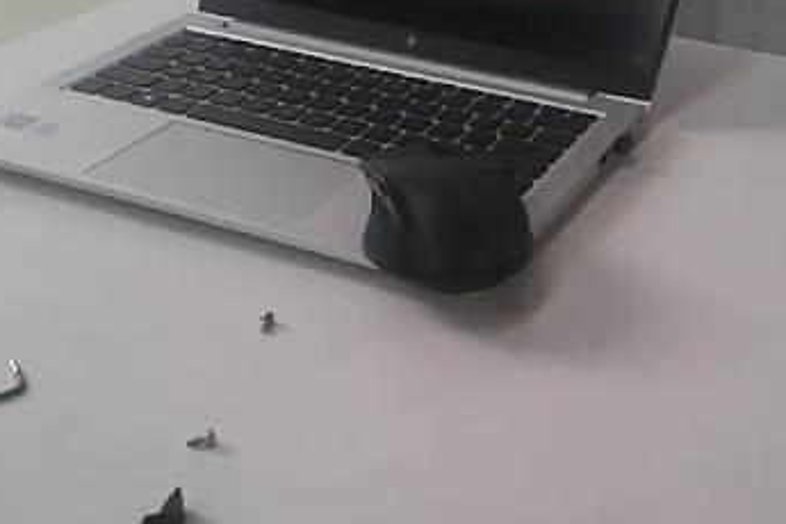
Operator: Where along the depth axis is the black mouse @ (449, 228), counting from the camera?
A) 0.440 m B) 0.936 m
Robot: A) 0.440 m
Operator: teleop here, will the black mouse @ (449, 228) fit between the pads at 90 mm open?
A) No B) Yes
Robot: B) Yes
